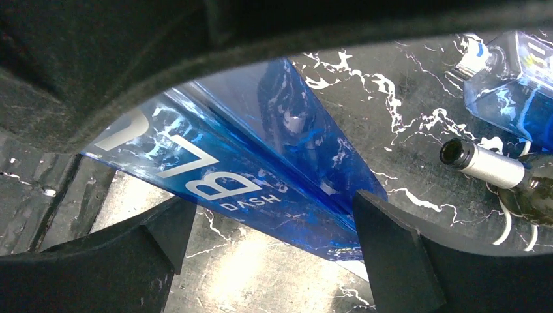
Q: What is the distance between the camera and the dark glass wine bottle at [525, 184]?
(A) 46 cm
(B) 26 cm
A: B
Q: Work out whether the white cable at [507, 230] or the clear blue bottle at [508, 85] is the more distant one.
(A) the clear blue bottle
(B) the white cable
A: B
